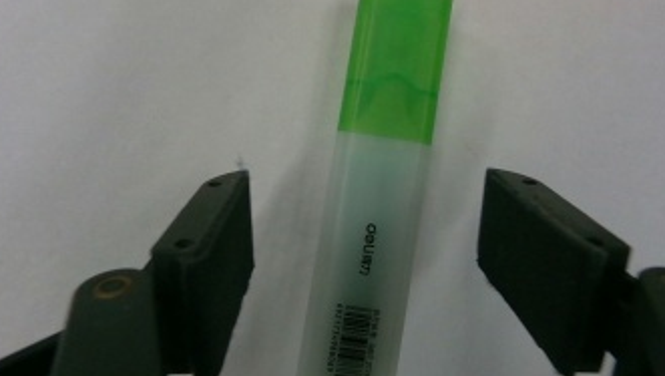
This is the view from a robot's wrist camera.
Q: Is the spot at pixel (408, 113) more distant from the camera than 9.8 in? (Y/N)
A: N.
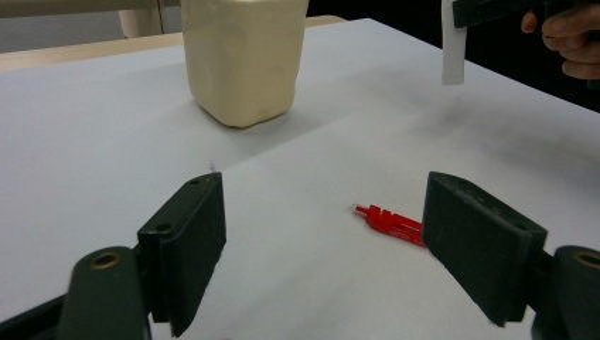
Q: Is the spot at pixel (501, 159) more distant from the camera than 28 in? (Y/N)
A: N.
